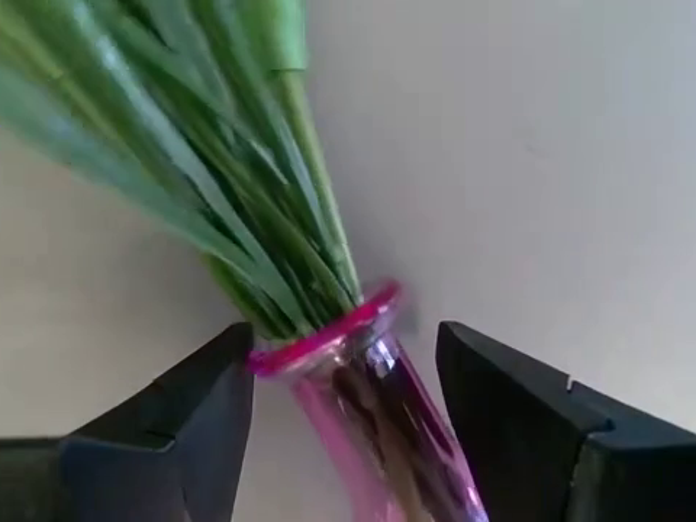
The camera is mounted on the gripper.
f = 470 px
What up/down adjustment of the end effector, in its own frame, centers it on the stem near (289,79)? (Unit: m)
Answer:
Up by 0.057m
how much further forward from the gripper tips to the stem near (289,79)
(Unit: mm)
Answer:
6mm
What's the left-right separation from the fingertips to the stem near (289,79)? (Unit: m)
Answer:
Left by 0.015m
